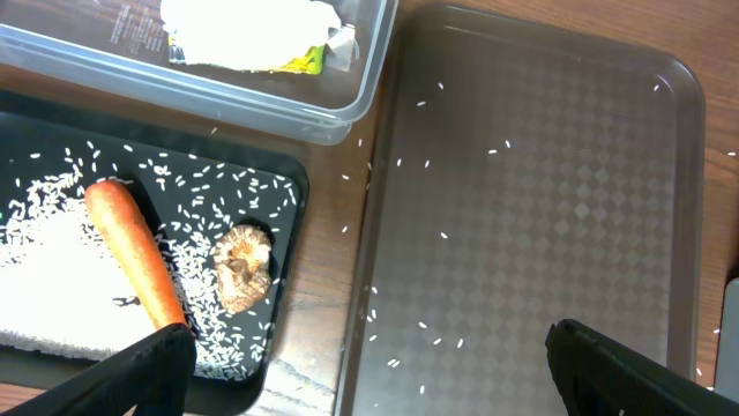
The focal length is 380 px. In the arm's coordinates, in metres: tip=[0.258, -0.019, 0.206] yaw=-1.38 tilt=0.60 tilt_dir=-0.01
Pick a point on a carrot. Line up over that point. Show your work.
Carrot: pixel (113, 212)
Spot straight below the gripper: (335, 282)
Error right in the picture ≈ -0.160 m
Error up in the picture ≈ 0.049 m
Picture right, in the arm's axes = (cos(yaw), sin(yaw)) = (cos(-1.38), sin(-1.38)) = (0.190, -0.982)
Picture up, in the arm's axes = (-sin(yaw), cos(yaw)) = (0.982, 0.190)
Move = error right × picture right + error up × picture up = -0.160 × (0.190, -0.982) + 0.049 × (0.982, 0.190) = (0.018, 0.166) m
Target = tip + move = (0.258, -0.019) + (0.018, 0.166) = (0.276, 0.147) m
Length of the move = √(0.018² + 0.166²) = 0.167 m
Lined up before the move (within 0.02 m)? 0.167 ≥ 0.02, so no
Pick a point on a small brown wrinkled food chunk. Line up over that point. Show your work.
Small brown wrinkled food chunk: pixel (243, 246)
Spot straight below the gripper: (335, 282)
Error right in the picture ≈ -0.070 m
Error up in the picture ≈ 0.027 m
Picture right, in the arm's axes = (cos(yaw), sin(yaw)) = (cos(-1.38), sin(-1.38)) = (0.190, -0.982)
Picture up, in the arm's axes = (-sin(yaw), cos(yaw)) = (0.982, 0.190)
Move = error right × picture right + error up × picture up = -0.070 × (0.190, -0.982) + 0.027 × (0.982, 0.190) = (0.013, 0.074) m
Target = tip + move = (0.258, -0.019) + (0.013, 0.074) = (0.271, 0.055) m
Length of the move = √(0.013² + 0.074²) = 0.075 m
Lined up before the move (within 0.02 m)? 0.075 ≥ 0.02, so no
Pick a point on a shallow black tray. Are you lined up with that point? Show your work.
Shallow black tray: pixel (547, 114)
Spot straight below the gripper: (335, 282)
Error right in the picture ≈ 0.189 m
Error up in the picture ≈ 0.151 m
Picture right, in the arm's axes = (cos(yaw), sin(yaw)) = (cos(-1.38), sin(-1.38)) = (0.190, -0.982)
Picture up, in the arm's axes = (-sin(yaw), cos(yaw)) = (0.982, 0.190)
Move = error right × picture right + error up × picture up = 0.189 × (0.190, -0.982) + 0.151 × (0.982, 0.190) = (0.184, -0.157) m
Target = tip + move = (0.258, -0.019) + (0.184, -0.157) = (0.442, -0.176) m
Length of the move = √(0.184² + (-0.157)²) = 0.242 m
Lined up (within 0.02 m)? 0.242 ≥ 0.02, so no
